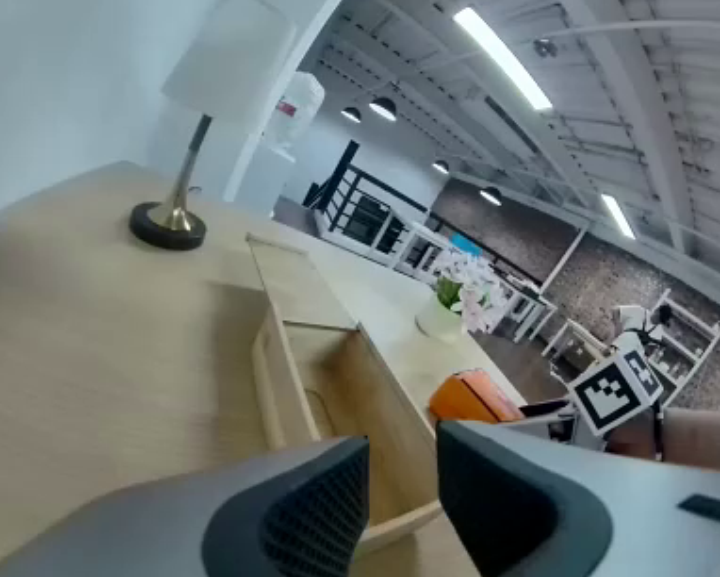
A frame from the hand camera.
Give me the range from the camera to point (x=332, y=223).
About 324 cm
which is deeper the box @ (x=391, y=472) or point (x=426, y=195)
Point (x=426, y=195)
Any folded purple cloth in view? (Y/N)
N
